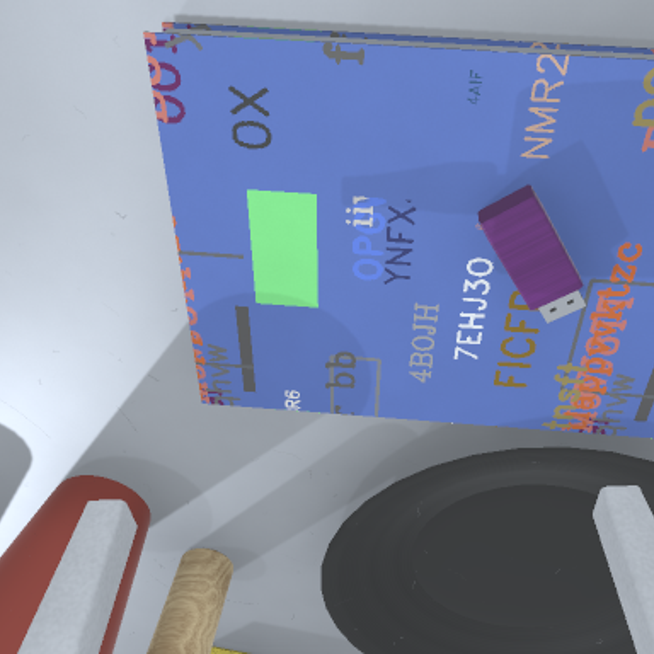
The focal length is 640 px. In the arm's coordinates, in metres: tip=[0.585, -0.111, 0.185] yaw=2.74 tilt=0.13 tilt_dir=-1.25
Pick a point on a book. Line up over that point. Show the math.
Book: pixel (399, 259)
Spot straight below the gripper: (392, 226)
Offset right in the image: about 0.002 m
Offset up in the image: about -0.012 m
Image right, in the arm's axes = (cos(yaw), sin(yaw)) = (cos(2.74), sin(2.74)) = (-0.920, 0.391)
Image up, in the arm's axes = (-sin(yaw), cos(yaw)) = (-0.391, -0.920)
Move = offset right * image right + offset up * image up = 0.002 * (-0.920, 0.391) + (-0.012) * (-0.391, -0.920) = (0.003, 0.012) m
Goal = tip + move = (0.585, -0.111) + (0.003, 0.012) = (0.588, -0.099) m
Distance to move = sqrt(0.003^2 + 0.012^2) = 0.012 m
Lined up already (within 0.02 m)? 0.012 < 0.02, so yes
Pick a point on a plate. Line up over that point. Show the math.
Plate: pixel (527, 556)
Spot straight below the gripper: (392, 226)
Offset right in the image: about 0.065 m
Offset up in the image: about -0.190 m
Image right, in the arm's axes = (cos(yaw), sin(yaw)) = (cos(2.74), sin(2.74)) = (-0.920, 0.391)
Image up, in the arm's axes = (-sin(yaw), cos(yaw)) = (-0.391, -0.920)
Move = offset right * image right + offset up * image up = 0.065 * (-0.920, 0.391) + (-0.190) * (-0.391, -0.920) = (0.014, 0.200) m
Goal = tip + move = (0.585, -0.111) + (0.014, 0.200) = (0.599, 0.089) m
Distance to move = sqrt(0.014^2 + 0.200^2) = 0.200 m
Lined up already (within 0.02 m)? 0.200 >= 0.02, so no
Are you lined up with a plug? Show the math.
Plug: pixel (533, 254)
Spot straight below the gripper: (392, 226)
Offset right in the image: about 0.044 m
Offset up in the image: about -0.005 m
Image right, in the arm's axes = (cos(yaw), sin(yaw)) = (cos(2.74), sin(2.74)) = (-0.920, 0.391)
Image up, in the arm's axes = (-sin(yaw), cos(yaw)) = (-0.391, -0.920)
Move = offset right * image right + offset up * image up = 0.044 * (-0.920, 0.391) + (-0.005) * (-0.391, -0.920) = (-0.039, 0.022) m
Goal = tip + move = (0.585, -0.111) + (-0.039, 0.022) = (0.546, -0.089) m
Distance to move = sqrt((-0.039)^2 + 0.022^2) = 0.045 m
Lined up (within 0.02 m)? 0.045 >= 0.02, so no
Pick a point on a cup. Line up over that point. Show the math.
Cup: pixel (33, 567)
Spot straight below the gripper: (392, 226)
Offset right in the image: about -0.151 m
Offset up in the image: about -0.139 m
Image right, in the arm's axes = (cos(yaw), sin(yaw)) = (cos(2.74), sin(2.74)) = (-0.920, 0.391)
Image up, in the arm's axes = (-sin(yaw), cos(yaw)) = (-0.391, -0.920)
Move = offset right * image right + offset up * image up = -0.151 * (-0.920, 0.391) + (-0.139) * (-0.391, -0.920) = (0.193, 0.069) m
Goal = tip + move = (0.585, -0.111) + (0.193, 0.069) = (0.778, -0.042) m
Distance to move = sqrt(0.193^2 + 0.069^2) = 0.205 m
Lined up already (within 0.02 m)? 0.205 >= 0.02, so no
